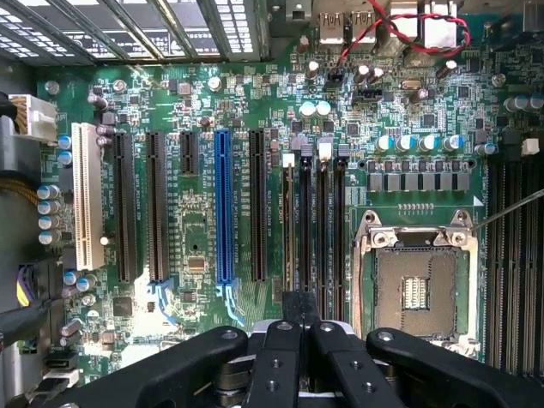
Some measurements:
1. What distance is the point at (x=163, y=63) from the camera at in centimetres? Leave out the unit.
20.8
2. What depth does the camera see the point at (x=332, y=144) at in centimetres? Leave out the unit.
19.2
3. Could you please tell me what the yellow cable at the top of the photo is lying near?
The cable at the top is red.
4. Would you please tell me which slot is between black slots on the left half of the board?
The long blue expansion slot sits between black slots.
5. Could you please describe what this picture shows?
A black gripper is positioned over a green computer circuit board with expansion slots, memory slots and a processor socket, inside a metal case.
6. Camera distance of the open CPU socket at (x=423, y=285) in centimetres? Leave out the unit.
20.7
